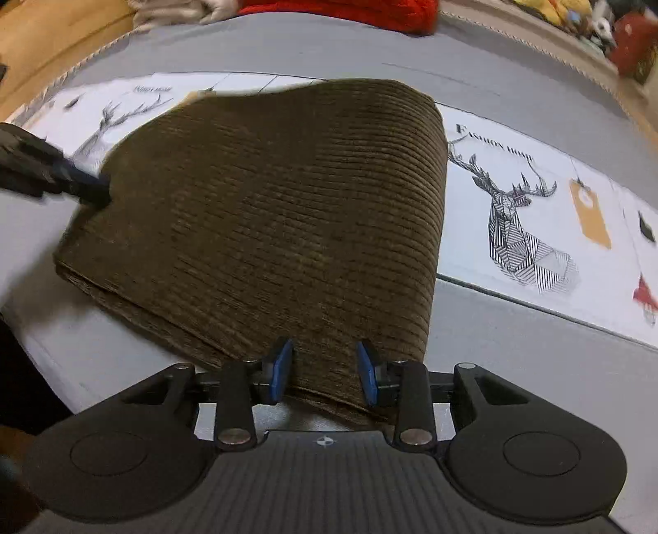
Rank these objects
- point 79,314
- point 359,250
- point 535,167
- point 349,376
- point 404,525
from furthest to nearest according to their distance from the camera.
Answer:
1. point 535,167
2. point 79,314
3. point 359,250
4. point 349,376
5. point 404,525

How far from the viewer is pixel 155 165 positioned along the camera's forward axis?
22.1cm

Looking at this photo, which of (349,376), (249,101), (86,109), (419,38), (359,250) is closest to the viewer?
(349,376)

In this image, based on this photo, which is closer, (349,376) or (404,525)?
(404,525)

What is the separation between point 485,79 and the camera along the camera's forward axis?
48.7 cm

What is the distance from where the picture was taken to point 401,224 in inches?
7.12

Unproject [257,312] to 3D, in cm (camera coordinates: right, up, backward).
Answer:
(-4.0, -2.0, -17.2)

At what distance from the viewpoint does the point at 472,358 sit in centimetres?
20.4

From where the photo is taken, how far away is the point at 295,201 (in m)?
0.198

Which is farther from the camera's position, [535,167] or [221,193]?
[535,167]

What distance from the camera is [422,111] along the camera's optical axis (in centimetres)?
22.5

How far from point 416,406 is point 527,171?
389 millimetres

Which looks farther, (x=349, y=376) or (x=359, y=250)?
(x=359, y=250)

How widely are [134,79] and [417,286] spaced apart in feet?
2.453

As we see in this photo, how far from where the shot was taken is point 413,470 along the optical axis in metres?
0.048

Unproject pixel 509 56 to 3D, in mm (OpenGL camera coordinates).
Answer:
(550, 669, -636)

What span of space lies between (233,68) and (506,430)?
63.4 cm

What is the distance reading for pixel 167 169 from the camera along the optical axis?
0.715 ft

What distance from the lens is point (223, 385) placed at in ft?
0.269

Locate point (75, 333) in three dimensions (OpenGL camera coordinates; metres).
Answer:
(-0.217, -0.049, -0.198)

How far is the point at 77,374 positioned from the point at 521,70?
1038 mm

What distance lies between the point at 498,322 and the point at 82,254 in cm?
34.4

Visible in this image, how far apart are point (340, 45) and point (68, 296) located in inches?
26.22
